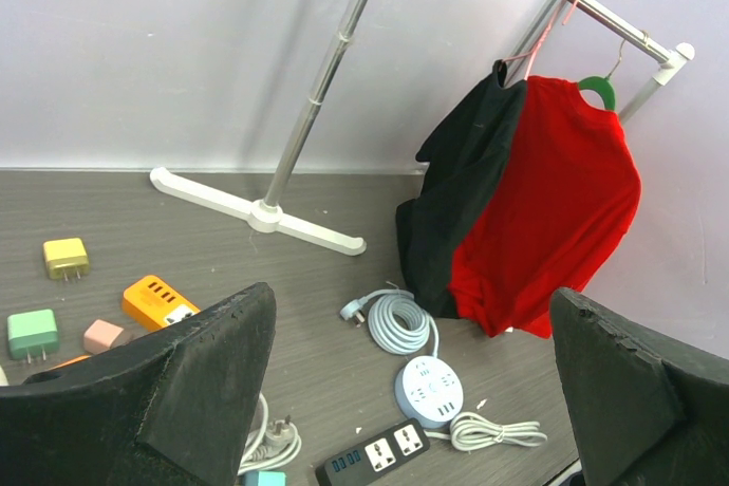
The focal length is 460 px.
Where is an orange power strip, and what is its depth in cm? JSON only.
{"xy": [155, 305], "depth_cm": 58.1}
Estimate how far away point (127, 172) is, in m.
0.73
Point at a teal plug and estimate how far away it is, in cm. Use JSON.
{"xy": [31, 324], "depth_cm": 50.5}
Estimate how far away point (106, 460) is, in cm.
6.8
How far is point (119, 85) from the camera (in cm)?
63.9
